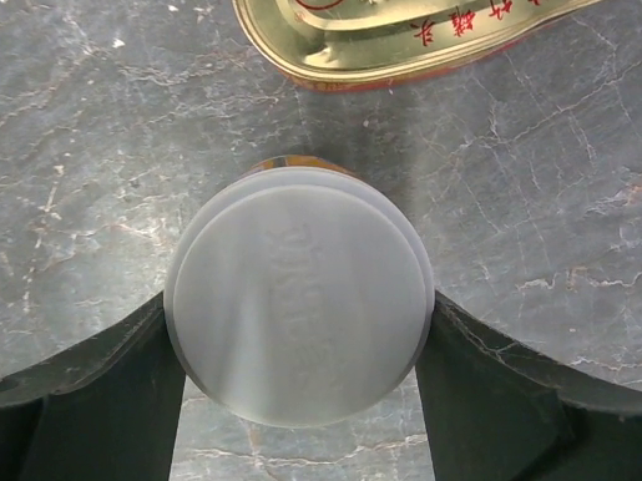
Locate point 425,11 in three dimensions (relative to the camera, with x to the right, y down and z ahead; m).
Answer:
(0.033, -0.073, 0.156)

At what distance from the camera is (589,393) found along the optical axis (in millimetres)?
71

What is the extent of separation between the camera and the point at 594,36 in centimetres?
19.4

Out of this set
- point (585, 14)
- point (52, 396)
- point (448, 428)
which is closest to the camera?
point (52, 396)

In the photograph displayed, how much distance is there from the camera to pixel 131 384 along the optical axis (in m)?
0.09

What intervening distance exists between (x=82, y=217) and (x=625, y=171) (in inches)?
9.14

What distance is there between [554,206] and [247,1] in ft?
0.48

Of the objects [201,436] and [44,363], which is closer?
[44,363]

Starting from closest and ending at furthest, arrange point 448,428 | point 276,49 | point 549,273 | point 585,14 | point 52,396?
1. point 52,396
2. point 448,428
3. point 276,49
4. point 585,14
5. point 549,273

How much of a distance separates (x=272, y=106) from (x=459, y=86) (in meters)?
0.08

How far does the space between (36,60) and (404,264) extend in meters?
0.18

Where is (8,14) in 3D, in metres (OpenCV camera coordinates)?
(-0.127, -0.092, 0.193)

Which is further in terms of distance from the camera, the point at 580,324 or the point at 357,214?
the point at 580,324

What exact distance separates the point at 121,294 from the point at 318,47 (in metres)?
0.14

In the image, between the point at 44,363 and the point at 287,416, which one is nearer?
the point at 44,363

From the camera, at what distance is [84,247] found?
0.698 feet

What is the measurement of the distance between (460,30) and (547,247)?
0.341 ft

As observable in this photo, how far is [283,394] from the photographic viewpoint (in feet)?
0.39

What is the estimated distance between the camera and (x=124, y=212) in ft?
0.69

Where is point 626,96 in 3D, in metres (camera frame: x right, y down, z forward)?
(0.123, -0.058, 0.199)

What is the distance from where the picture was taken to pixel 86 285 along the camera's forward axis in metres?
0.22

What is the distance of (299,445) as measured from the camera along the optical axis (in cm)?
23.2

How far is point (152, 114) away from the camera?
0.20 metres
